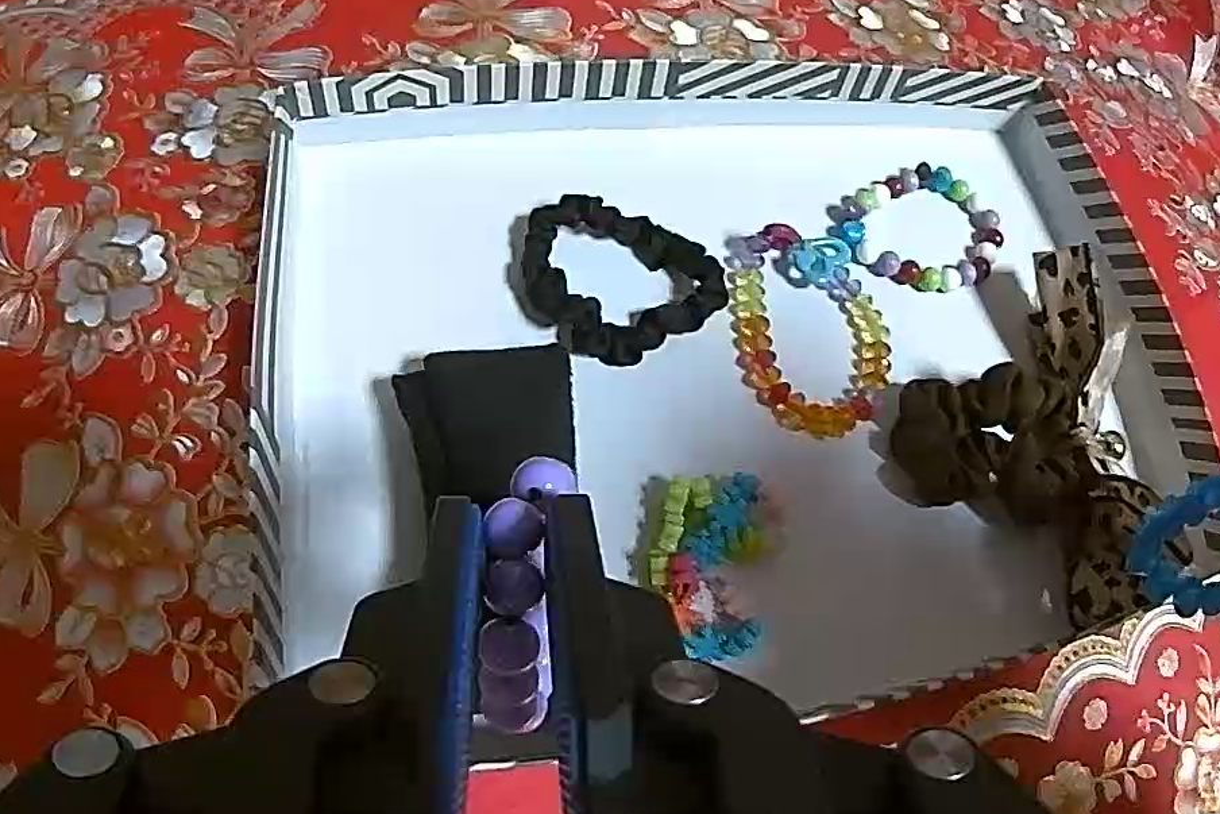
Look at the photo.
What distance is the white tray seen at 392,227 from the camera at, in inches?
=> Roughly 11.8 inches from the viewpoint.
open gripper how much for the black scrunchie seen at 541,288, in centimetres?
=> 6.6 centimetres or so.
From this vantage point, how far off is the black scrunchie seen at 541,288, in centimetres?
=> The black scrunchie seen at 541,288 sits about 27.6 centimetres away.
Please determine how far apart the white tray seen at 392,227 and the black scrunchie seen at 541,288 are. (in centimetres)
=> Roughly 6.2 centimetres.
